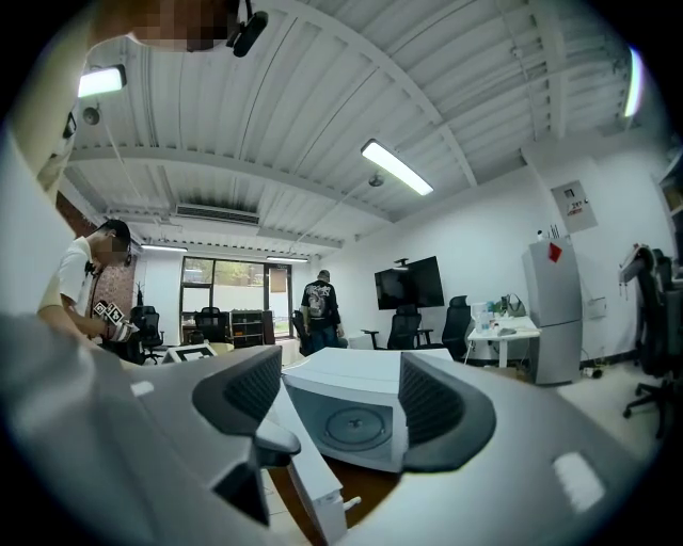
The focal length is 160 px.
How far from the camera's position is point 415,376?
0.229 ft

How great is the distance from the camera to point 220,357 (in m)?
0.07

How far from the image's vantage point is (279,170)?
194.2 centimetres

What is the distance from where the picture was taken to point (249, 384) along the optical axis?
6.9 centimetres

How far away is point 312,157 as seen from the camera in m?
1.84

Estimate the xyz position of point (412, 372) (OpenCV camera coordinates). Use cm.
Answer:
(3.9, 6.1, 7.3)

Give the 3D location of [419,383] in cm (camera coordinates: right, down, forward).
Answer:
(4.0, 6.3, 6.6)

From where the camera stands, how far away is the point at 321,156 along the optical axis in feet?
6.04

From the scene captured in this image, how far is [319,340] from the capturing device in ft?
6.02

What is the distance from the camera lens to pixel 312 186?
7.328ft

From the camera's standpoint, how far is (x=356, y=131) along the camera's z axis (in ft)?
5.02
